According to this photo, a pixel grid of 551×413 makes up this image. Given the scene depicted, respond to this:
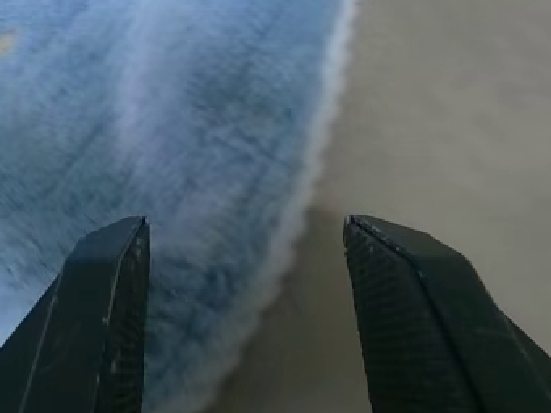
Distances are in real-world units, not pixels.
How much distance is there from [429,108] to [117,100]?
0.202ft

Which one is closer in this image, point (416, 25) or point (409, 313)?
point (409, 313)

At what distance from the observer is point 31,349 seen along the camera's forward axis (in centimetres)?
6.7

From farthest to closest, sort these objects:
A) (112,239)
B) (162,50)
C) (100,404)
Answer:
(162,50) > (112,239) > (100,404)

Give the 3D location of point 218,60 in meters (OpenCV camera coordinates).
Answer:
(-0.011, -0.029, 0.124)

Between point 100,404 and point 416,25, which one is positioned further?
point 416,25

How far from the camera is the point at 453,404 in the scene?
6.7 cm

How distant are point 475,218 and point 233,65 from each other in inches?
2.12

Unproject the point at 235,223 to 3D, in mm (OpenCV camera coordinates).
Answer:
(-7, 3, 112)

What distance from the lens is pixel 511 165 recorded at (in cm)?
13.1

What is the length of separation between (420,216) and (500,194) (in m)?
0.02

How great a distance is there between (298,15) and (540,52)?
0.05 m

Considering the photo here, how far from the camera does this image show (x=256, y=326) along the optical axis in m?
0.10

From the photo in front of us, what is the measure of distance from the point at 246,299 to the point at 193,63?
0.05 metres

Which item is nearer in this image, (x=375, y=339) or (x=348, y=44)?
(x=375, y=339)

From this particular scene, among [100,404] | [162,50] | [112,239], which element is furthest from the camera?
[162,50]

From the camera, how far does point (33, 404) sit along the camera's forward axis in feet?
0.20

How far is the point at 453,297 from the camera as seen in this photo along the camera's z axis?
7.6 centimetres

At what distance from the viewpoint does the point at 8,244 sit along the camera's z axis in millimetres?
101

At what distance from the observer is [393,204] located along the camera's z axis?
0.12 metres

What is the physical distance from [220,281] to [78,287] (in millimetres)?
35

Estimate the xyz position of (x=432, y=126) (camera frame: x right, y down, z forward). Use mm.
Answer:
(30, -16, 130)

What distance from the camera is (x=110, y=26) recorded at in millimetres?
125
